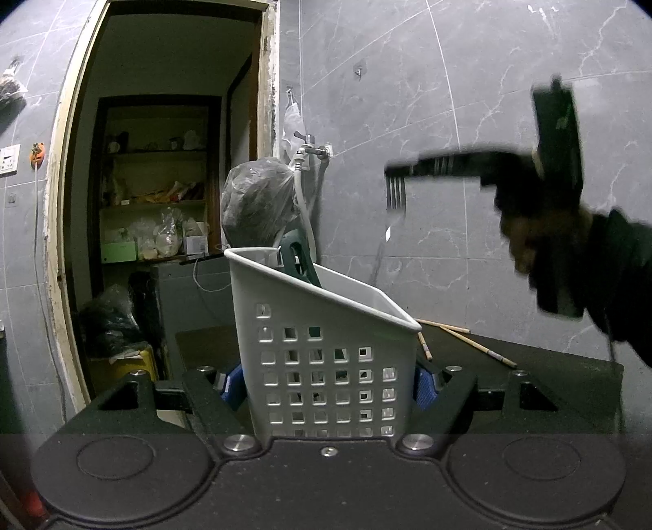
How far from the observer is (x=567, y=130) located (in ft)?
0.456

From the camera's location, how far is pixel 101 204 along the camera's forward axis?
5.193 feet

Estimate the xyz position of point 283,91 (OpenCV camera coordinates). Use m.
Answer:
(-0.167, -0.693, 0.945)

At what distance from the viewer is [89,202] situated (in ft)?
4.903

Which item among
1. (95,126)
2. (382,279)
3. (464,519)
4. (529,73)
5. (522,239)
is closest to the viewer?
(464,519)

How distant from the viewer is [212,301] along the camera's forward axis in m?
1.221

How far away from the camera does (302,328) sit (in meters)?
0.111

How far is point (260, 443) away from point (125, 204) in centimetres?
217.3

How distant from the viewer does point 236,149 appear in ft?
5.526

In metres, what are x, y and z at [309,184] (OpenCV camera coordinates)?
(-0.067, -0.328, 0.989)

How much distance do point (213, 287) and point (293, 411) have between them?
1.202 meters

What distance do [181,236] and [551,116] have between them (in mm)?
2182

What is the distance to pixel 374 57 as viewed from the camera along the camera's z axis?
65.0 centimetres

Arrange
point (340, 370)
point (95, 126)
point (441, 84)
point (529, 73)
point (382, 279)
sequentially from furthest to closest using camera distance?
point (95, 126), point (382, 279), point (441, 84), point (529, 73), point (340, 370)

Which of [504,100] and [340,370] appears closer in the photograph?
[340,370]

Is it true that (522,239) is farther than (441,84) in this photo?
No

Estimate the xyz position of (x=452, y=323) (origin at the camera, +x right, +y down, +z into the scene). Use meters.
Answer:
(0.251, 0.086, 0.583)

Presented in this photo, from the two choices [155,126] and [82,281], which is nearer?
[82,281]

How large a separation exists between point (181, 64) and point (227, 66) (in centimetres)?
36.6

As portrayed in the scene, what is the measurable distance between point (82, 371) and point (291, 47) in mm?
1390

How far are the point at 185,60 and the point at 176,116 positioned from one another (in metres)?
0.479

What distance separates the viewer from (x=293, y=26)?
0.919 meters

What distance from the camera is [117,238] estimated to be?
1.701m
